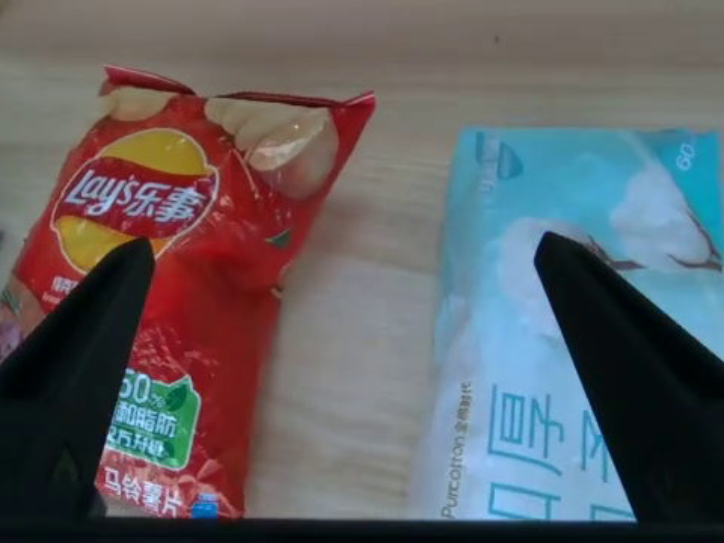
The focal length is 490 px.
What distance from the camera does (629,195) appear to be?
0.702ft

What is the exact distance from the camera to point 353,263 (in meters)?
0.279

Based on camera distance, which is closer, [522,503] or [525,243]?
[522,503]

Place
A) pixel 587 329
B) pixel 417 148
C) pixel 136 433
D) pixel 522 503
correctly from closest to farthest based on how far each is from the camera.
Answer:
pixel 587 329 → pixel 522 503 → pixel 136 433 → pixel 417 148

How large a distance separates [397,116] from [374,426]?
0.633ft

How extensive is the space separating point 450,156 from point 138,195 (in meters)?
0.181

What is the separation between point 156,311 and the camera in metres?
0.196

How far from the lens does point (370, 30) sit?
353mm

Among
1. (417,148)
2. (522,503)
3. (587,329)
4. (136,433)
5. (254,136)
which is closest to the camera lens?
(587,329)

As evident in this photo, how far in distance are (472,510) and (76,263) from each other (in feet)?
0.614

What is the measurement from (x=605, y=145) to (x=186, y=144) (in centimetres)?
18.9

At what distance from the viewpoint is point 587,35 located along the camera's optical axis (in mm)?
333

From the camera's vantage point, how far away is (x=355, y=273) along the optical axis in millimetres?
275

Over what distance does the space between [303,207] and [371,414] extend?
0.106m

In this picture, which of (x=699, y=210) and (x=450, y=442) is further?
(x=699, y=210)

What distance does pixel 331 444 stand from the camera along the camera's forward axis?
23.6cm

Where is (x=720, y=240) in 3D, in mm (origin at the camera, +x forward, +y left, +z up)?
(220, -148, 13)

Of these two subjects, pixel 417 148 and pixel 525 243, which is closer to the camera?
pixel 525 243

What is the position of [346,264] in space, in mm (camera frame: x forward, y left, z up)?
(279, 10, 4)

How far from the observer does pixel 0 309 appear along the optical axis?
0.215 m

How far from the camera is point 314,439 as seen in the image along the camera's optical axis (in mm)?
238

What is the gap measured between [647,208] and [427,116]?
149 millimetres

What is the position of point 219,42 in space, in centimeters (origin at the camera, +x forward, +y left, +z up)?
(36.3, 10.8, 17.3)
